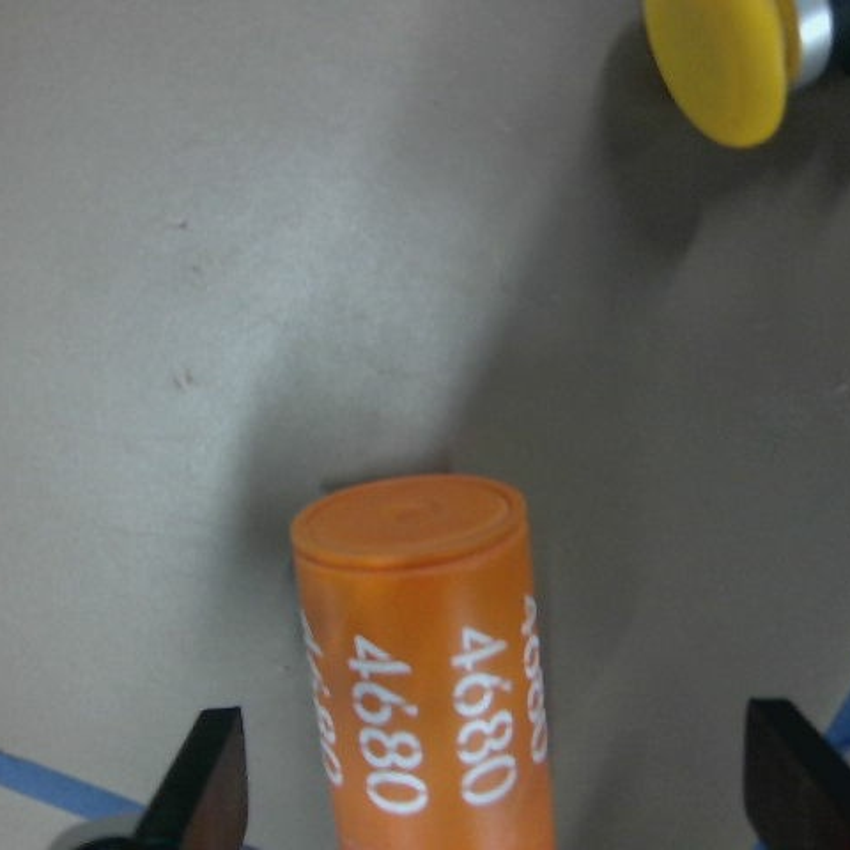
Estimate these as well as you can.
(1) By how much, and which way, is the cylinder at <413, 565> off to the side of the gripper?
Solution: left: 0.014 m
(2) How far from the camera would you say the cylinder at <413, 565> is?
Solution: 0.146 m
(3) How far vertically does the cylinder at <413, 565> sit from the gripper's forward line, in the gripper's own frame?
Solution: up: 0.034 m
